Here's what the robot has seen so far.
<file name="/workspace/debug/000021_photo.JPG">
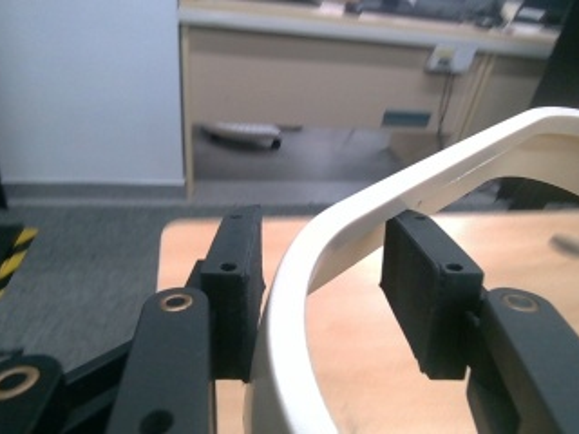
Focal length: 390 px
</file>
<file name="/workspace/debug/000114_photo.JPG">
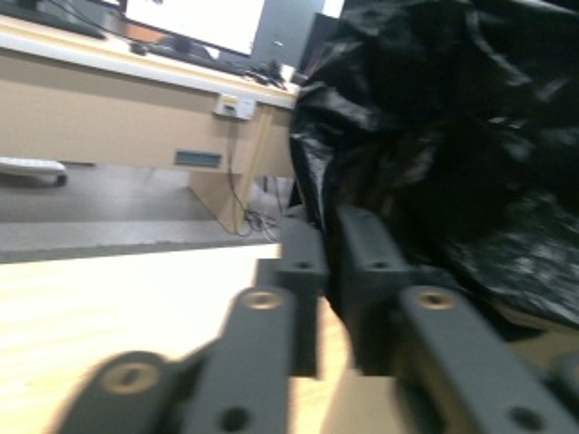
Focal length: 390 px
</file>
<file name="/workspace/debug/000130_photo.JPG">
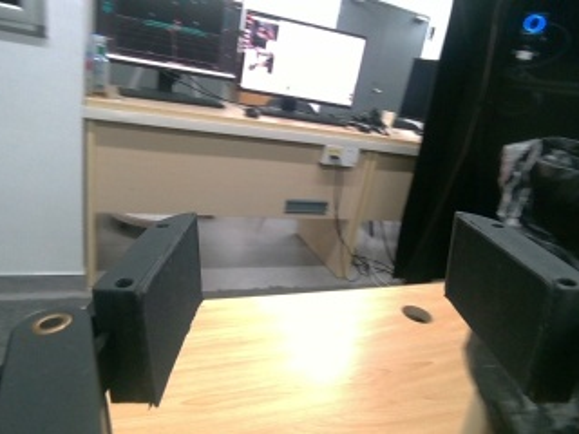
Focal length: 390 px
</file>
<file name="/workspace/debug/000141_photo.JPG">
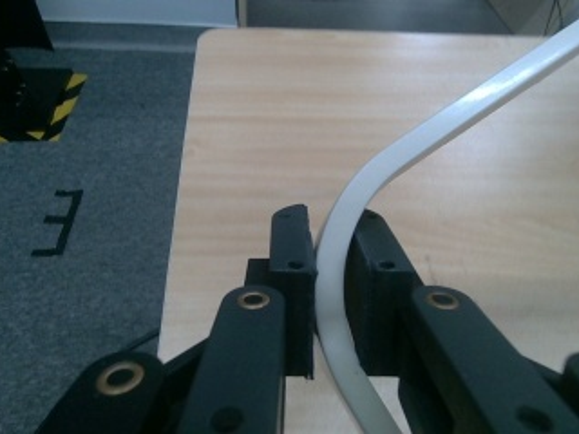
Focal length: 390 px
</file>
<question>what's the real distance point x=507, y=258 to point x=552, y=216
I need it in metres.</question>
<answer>0.05m</answer>
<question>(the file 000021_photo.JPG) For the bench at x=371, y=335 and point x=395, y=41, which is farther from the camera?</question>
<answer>point x=395, y=41</answer>
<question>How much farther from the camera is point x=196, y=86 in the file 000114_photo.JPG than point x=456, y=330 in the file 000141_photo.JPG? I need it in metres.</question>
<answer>1.46m</answer>
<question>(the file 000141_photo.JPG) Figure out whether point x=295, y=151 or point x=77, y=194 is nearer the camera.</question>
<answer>point x=295, y=151</answer>
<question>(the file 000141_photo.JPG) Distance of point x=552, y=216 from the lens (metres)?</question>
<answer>0.26m</answer>
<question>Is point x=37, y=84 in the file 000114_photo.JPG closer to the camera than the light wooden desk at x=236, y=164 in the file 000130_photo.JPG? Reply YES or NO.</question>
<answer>YES</answer>
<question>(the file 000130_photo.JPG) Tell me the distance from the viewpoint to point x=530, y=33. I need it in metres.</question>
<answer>1.44m</answer>
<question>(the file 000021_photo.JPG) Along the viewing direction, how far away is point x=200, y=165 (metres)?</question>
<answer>1.89m</answer>
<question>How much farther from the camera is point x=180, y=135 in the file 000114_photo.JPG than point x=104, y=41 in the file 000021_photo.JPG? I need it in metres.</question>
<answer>0.36m</answer>
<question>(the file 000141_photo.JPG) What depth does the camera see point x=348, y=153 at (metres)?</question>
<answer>0.29m</answer>
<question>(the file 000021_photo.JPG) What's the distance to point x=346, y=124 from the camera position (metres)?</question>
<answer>1.62m</answer>
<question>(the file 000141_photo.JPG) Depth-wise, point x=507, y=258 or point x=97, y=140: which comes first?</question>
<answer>point x=507, y=258</answer>
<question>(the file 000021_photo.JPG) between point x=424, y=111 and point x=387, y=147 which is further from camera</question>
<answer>point x=387, y=147</answer>
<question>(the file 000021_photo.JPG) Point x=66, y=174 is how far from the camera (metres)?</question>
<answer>1.48m</answer>
